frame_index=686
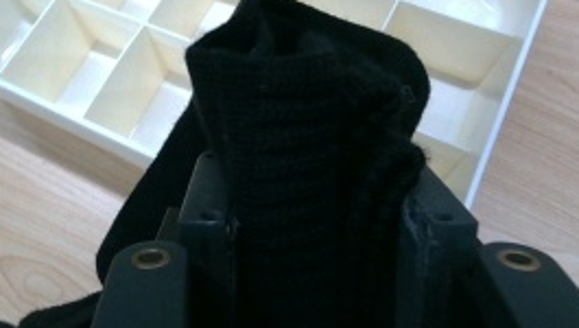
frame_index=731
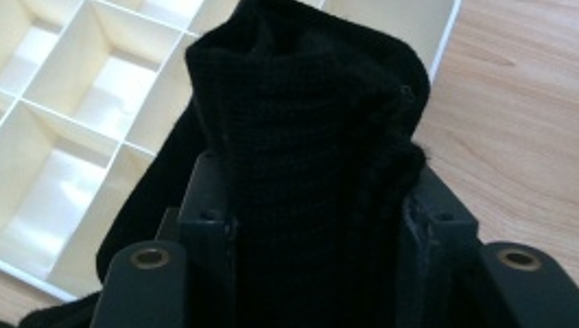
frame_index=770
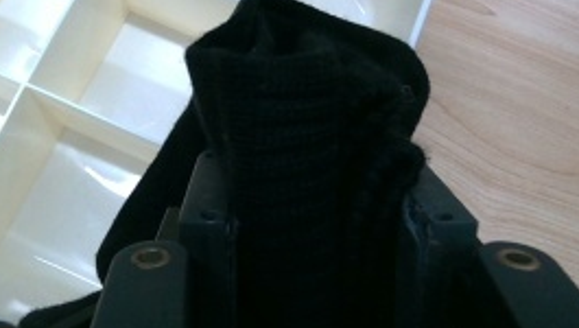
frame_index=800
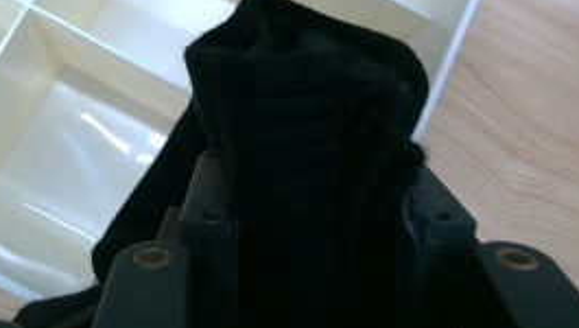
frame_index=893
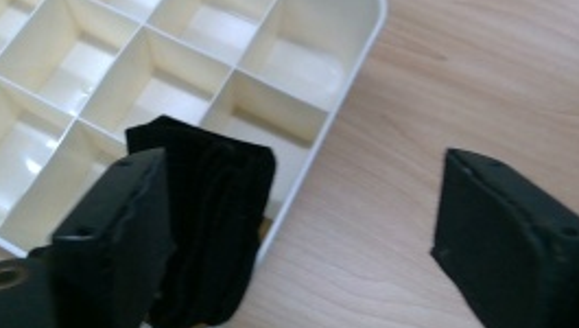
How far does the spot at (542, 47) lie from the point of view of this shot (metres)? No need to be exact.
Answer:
~0.33 m
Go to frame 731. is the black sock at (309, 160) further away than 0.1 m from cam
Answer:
no
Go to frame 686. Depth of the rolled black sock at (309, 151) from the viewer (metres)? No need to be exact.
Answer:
~0.08 m
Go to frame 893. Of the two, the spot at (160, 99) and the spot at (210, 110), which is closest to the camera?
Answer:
the spot at (210, 110)
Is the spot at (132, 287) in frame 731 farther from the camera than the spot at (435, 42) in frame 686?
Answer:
no
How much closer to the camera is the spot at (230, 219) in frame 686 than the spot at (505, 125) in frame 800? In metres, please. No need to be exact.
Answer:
0.14 m
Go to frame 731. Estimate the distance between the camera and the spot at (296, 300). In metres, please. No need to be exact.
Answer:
~0.08 m
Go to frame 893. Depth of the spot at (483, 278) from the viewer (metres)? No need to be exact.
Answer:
~0.09 m
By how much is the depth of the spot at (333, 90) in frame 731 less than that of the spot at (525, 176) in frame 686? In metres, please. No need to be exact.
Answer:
0.18 m
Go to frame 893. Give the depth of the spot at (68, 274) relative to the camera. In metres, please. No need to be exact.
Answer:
~0.07 m
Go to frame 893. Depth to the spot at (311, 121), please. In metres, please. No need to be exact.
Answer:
~0.26 m
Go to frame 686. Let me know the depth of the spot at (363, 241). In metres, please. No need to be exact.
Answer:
~0.08 m
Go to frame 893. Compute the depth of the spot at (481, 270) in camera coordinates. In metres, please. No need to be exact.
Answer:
~0.09 m
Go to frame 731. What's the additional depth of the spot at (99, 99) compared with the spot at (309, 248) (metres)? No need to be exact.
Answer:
~0.19 m
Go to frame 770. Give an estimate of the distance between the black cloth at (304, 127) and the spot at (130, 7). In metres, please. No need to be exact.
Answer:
~0.17 m
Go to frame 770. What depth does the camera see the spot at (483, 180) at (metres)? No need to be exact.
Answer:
~0.23 m
